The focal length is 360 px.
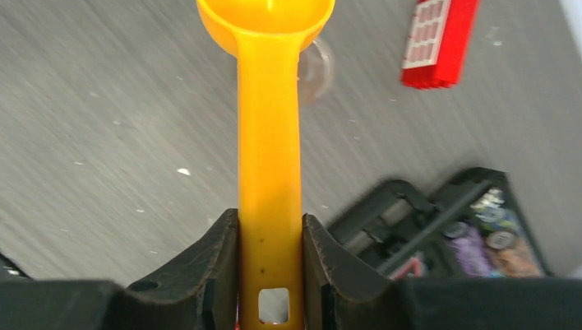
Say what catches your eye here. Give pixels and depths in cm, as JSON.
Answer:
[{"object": "yellow plastic scoop", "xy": [268, 99], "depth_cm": 13.0}]

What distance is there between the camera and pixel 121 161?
36.3 cm

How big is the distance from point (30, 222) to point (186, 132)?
181mm

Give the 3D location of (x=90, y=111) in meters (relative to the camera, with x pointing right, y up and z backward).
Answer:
(-0.200, 0.053, -0.348)

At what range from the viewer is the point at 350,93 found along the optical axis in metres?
0.422

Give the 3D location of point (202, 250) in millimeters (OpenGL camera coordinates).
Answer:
(-25, -24, -97)

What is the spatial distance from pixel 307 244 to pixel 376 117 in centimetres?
35.0

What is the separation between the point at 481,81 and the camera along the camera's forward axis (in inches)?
18.47

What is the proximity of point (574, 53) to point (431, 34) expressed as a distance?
26.7cm

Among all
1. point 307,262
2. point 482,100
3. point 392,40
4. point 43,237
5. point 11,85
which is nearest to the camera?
point 307,262

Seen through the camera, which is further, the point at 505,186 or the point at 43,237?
the point at 505,186

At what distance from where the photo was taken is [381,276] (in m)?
0.079

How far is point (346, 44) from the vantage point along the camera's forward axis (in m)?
0.411

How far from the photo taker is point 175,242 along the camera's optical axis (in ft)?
1.286

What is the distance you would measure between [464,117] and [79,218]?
0.476m

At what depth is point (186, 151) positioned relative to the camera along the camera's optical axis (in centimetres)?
38.0

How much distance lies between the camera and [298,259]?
12.0cm

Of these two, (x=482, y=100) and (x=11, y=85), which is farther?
(x=482, y=100)
